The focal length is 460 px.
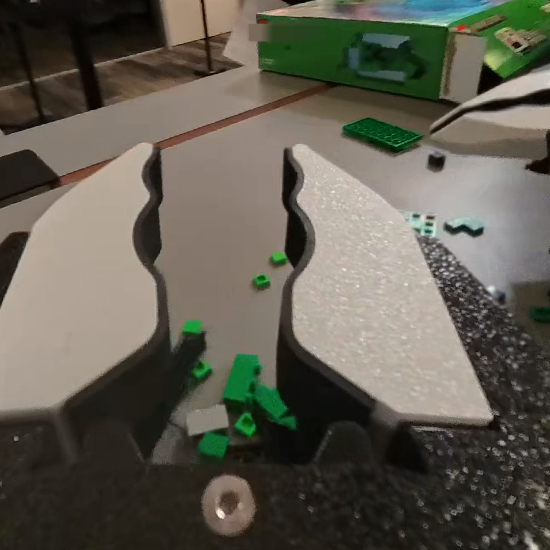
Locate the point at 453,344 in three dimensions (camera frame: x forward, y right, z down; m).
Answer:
(0.079, 0.026, 0.009)

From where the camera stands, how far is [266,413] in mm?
205

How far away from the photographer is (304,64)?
0.555 meters

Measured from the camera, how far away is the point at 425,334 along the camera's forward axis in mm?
80

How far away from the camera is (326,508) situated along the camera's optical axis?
56 mm

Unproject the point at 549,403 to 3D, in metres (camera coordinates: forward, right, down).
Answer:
(0.073, 0.036, 0.016)

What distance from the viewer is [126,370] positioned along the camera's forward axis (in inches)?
2.74

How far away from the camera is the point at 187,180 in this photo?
0.369 m

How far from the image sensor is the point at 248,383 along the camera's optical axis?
208 millimetres

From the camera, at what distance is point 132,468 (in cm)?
5.7

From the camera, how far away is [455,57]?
0.430 metres
